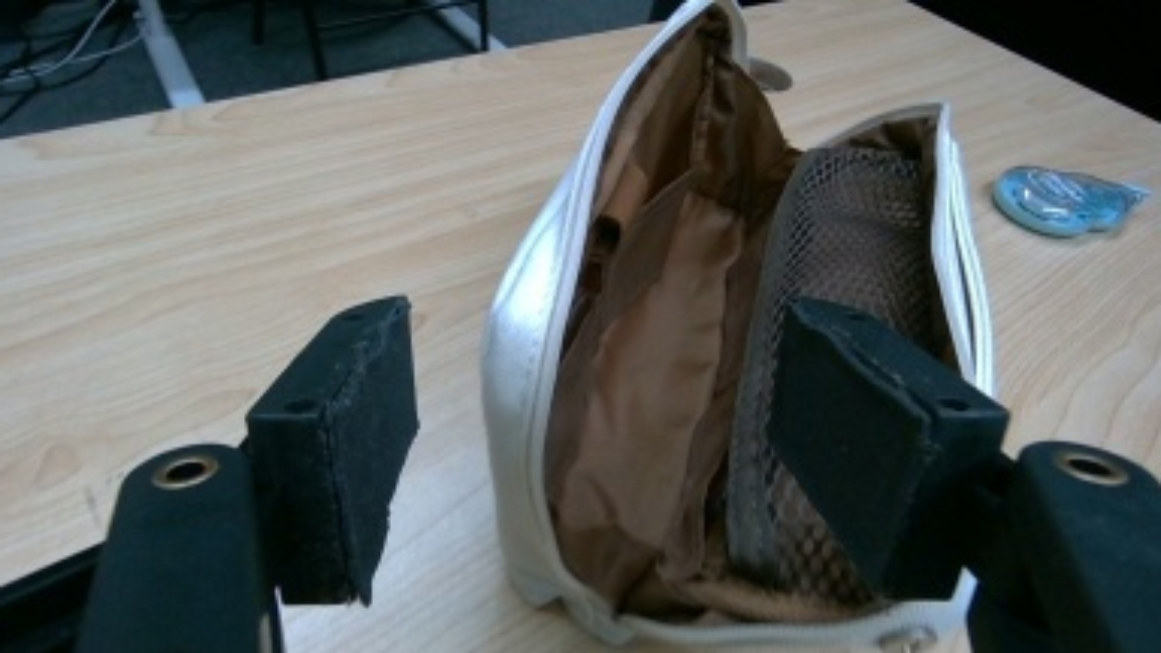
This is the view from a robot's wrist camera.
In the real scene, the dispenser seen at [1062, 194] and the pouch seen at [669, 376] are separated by 10.7 inches, point to point.
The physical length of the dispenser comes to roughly 3.1 inches.
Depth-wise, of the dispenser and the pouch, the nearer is the pouch.
